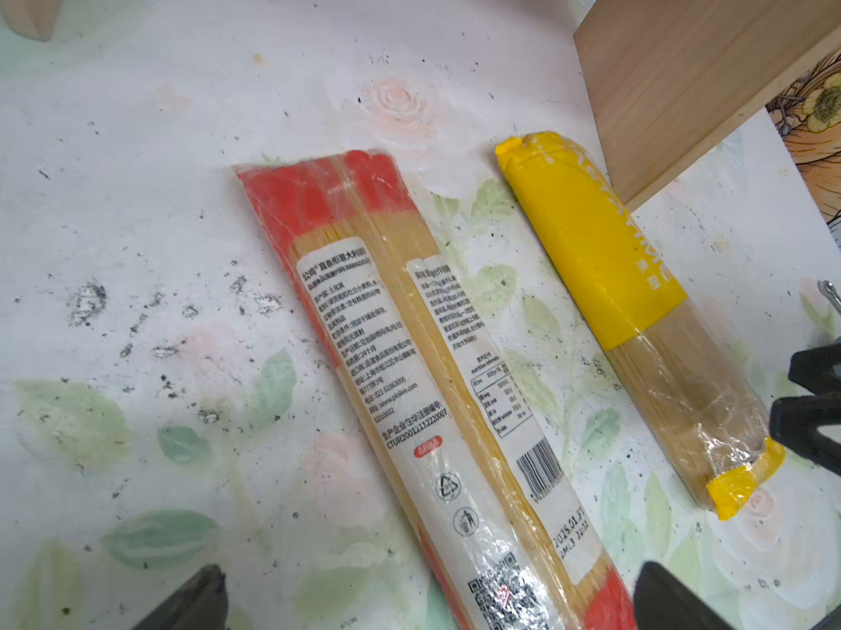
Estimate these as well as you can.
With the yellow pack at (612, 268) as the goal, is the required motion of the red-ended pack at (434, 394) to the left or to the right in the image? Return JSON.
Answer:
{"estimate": "right"}
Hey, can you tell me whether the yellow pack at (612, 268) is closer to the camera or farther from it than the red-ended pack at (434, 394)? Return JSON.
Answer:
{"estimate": "farther"}
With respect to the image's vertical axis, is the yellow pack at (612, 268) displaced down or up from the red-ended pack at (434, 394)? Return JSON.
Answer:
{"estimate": "up"}
